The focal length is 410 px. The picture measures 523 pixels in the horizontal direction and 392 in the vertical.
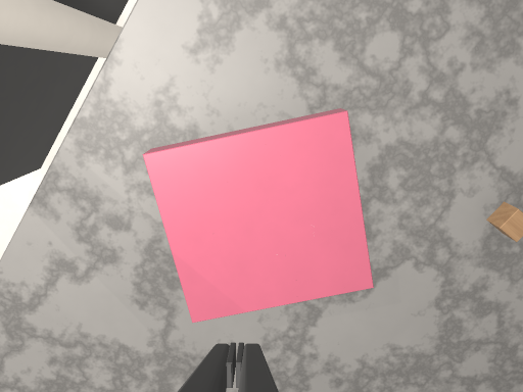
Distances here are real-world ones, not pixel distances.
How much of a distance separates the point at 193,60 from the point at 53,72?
72.6cm

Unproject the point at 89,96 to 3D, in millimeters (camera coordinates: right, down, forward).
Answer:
(-187, -108, 441)

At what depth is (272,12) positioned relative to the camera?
0.420 meters

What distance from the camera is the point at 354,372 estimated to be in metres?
0.546

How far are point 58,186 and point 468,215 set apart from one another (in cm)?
48.3

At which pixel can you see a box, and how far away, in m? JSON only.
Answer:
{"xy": [264, 215], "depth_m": 0.442}

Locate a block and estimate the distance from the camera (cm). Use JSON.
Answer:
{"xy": [508, 220], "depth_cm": 45.8}

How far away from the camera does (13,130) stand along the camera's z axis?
97.3cm

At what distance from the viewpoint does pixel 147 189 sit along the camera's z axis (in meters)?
0.471

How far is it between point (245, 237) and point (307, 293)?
0.099 m

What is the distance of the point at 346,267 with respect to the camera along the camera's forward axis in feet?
1.513

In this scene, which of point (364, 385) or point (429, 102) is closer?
point (429, 102)

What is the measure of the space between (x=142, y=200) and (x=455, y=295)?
16.03 inches

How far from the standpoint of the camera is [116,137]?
1.488 ft

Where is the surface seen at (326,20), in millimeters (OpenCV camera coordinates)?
(68, -183, 423)

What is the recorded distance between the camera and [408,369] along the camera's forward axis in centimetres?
54.6

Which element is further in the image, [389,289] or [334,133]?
[389,289]

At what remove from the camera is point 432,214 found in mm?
485

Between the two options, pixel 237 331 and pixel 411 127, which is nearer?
pixel 411 127
